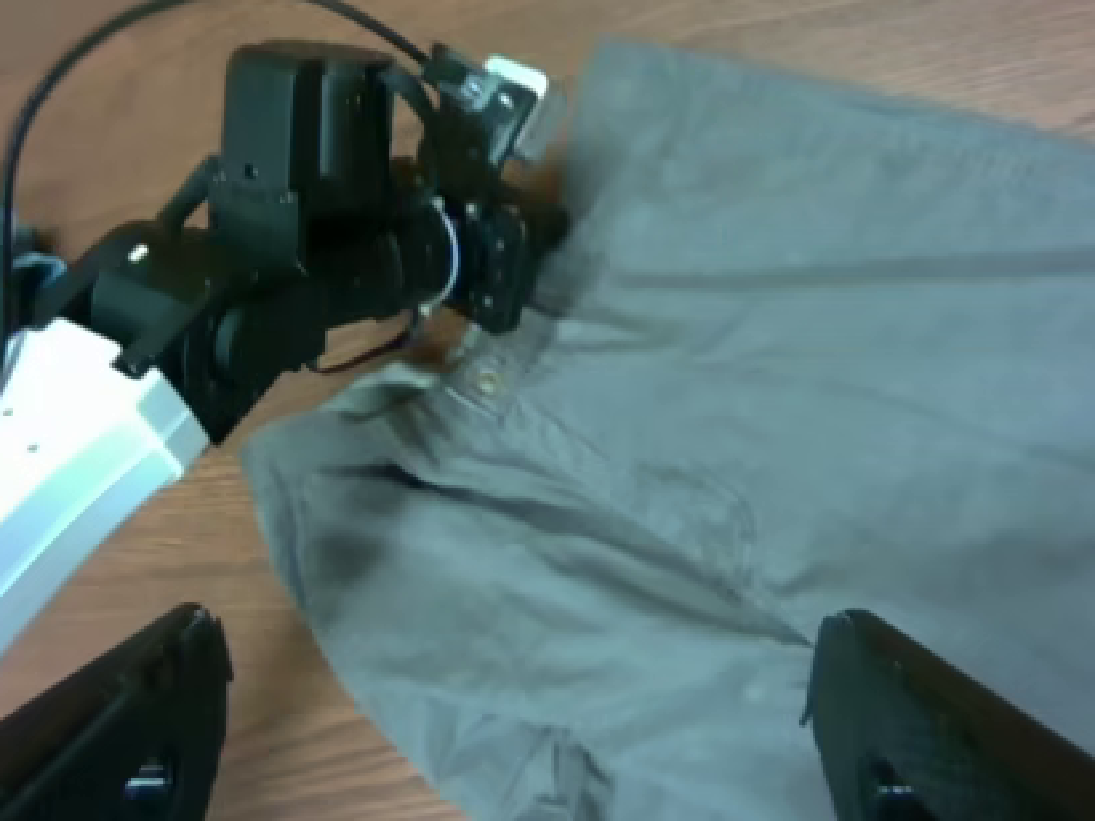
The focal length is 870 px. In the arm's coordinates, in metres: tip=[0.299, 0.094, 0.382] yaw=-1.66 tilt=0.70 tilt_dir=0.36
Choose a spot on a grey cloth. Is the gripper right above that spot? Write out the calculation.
Grey cloth: at (931, 371)
Spot straight below the gripper: (773, 542)
Gap right in the image ~ 0.083 m
Gap up in the image ~ 0.089 m
Image right, in the arm's axes = (cos(yaw), sin(yaw)) = (cos(-1.66), sin(-1.66)) = (-0.089, -0.996)
Image up, in the arm's axes = (-sin(yaw), cos(yaw)) = (0.996, -0.089)
Move = gap right * image right + gap up * image up = 0.083 * (-0.089, -0.996) + 0.089 * (0.996, -0.089) = (0.081, -0.091) m
Target = tip + move = (0.299, 0.094) + (0.081, -0.091) = (0.380, 0.003) m
Length of the move = sqrt(0.081**2 + (-0.091)**2) = 0.122 m
Lined up (within 0.02 m)? 0.122 >= 0.02, so no
